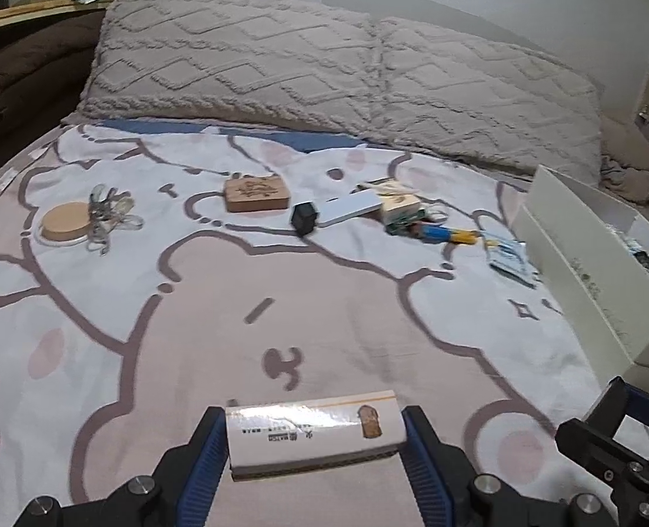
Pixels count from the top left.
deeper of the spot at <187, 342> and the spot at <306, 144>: spot at <306, 144>
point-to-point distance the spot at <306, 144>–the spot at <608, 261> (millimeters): 471
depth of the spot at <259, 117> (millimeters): 692
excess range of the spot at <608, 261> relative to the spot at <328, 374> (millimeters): 62
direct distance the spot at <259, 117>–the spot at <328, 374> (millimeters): 603
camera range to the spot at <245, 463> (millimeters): 85
